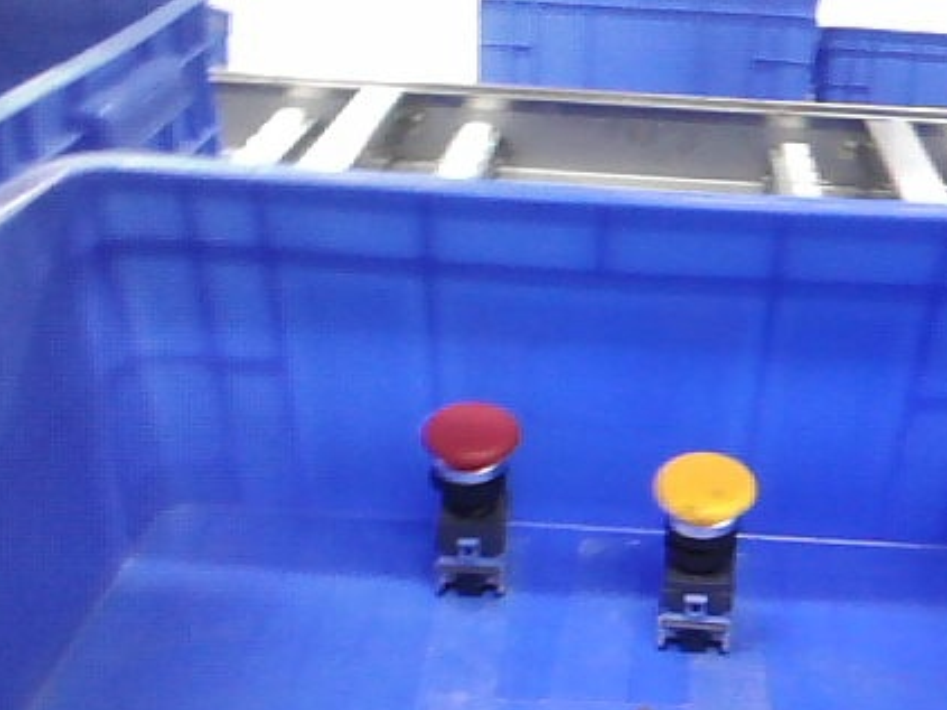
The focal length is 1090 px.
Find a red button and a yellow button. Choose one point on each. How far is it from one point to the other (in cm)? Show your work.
Red button: pixel (469, 435), depth: about 40.9 cm
Yellow button: pixel (706, 487), depth: about 39.1 cm
Gap across the image: about 9.0 cm
Depth gap = 40.9 - 39.1 = 1.8 cm
Distance = sqrt(gap across the image^2 + depth gap^2) = sqrt(9.0^2 + 1.8^2) = 9.2 cm
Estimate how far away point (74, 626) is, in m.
0.414
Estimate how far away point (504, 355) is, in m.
0.431
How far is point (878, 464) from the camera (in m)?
0.452
